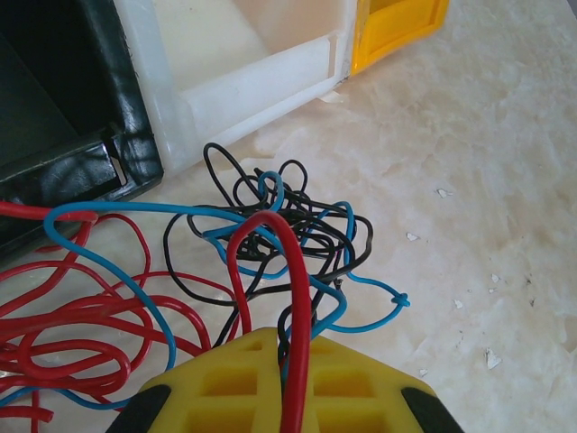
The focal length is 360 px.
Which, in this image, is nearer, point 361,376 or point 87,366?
point 361,376

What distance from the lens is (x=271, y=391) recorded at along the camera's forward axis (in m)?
0.063

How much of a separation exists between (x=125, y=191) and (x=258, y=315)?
83 millimetres

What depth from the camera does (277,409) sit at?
5.8 cm

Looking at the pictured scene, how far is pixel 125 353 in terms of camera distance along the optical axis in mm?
139

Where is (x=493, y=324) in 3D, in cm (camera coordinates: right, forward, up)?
(14.5, 24.1, -7.2)

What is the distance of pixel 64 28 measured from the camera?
4.09 inches

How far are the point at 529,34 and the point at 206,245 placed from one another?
462 mm

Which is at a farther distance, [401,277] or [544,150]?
[544,150]

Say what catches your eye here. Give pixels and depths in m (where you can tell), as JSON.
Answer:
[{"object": "worktop", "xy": [469, 180], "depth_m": 0.274}, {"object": "white bin", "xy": [243, 86], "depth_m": 0.148}, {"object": "black bin", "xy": [90, 153], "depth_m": 0.113}, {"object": "red strand", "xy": [293, 271]}]

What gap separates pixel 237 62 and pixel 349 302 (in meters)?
0.148

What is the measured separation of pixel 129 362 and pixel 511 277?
0.873ft

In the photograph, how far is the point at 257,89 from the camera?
154mm

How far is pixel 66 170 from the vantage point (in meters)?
0.110

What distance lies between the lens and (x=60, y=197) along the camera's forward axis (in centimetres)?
11.2

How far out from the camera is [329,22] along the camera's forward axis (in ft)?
0.577

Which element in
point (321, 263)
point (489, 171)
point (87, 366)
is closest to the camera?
point (87, 366)

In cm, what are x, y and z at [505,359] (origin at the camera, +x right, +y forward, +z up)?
(15.1, 23.7, -9.5)
